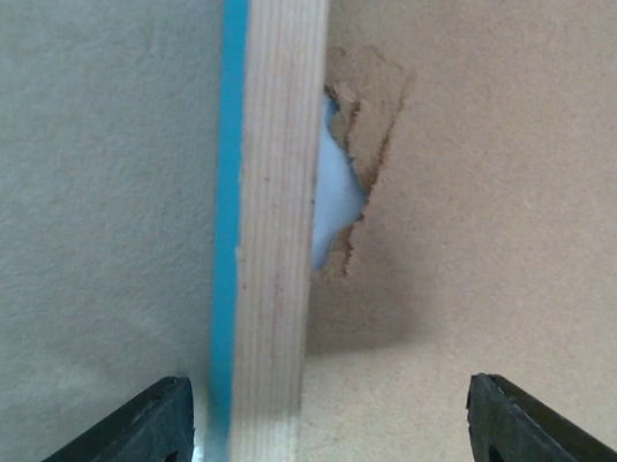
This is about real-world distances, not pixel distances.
distance between the point at (556, 151) and the point at (421, 275) ... 5.4 cm.
camera range to the point at (270, 364) ... 8.5 cm.
the point at (194, 278) z distance from camera ... 9.5 cm.
the point at (421, 275) depth (from camera) ... 11.4 cm.
the point at (556, 151) depth (from camera) ... 12.4 cm.
the point at (263, 301)/the point at (549, 179) closer to camera ... The point at (263, 301).
real distance the point at (270, 364) to the point at (465, 197) ... 6.6 cm.
the point at (194, 278) distance from the point at (549, 179) ... 9.9 cm.
